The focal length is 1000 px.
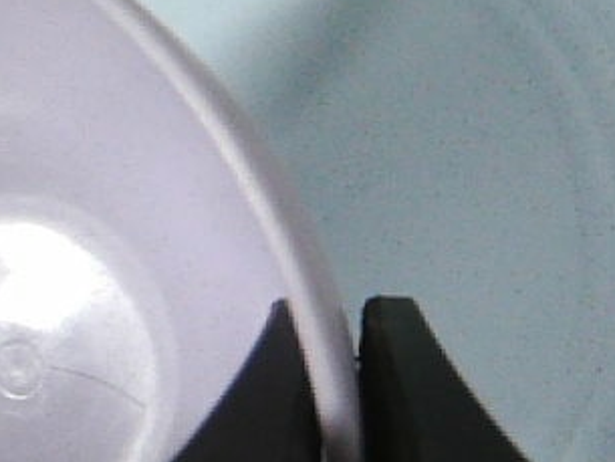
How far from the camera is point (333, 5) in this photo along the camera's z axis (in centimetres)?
21.6

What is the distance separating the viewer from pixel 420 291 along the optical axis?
0.214m

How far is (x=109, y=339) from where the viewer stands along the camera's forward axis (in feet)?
0.515

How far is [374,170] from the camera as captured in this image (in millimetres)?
215

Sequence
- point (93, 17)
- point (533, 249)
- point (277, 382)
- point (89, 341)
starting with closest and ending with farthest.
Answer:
point (277, 382) → point (93, 17) → point (89, 341) → point (533, 249)

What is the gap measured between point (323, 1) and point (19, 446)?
0.110 meters

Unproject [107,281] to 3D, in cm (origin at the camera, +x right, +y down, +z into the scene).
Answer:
(-3.0, 0.7, 15.6)

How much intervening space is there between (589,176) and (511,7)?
3.9 centimetres

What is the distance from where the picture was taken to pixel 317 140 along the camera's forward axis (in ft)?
0.713

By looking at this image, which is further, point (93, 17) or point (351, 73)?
point (351, 73)

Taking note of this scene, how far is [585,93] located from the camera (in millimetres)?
206

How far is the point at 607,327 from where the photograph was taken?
20.7 centimetres

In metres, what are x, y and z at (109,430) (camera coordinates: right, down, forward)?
(-0.030, 0.030, 0.158)

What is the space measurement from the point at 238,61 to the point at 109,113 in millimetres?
82

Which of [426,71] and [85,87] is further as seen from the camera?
[426,71]

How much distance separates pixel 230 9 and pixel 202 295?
91mm

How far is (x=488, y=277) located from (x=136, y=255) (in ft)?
0.283

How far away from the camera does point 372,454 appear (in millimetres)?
99

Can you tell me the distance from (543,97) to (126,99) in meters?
0.105

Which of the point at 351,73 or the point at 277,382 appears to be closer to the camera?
the point at 277,382

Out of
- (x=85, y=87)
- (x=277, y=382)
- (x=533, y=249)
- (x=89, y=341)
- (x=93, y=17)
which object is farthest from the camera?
(x=533, y=249)

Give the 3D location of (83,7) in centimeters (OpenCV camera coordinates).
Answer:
(-2.6, -2.6, 11.7)

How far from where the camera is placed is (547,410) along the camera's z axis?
21.1 cm
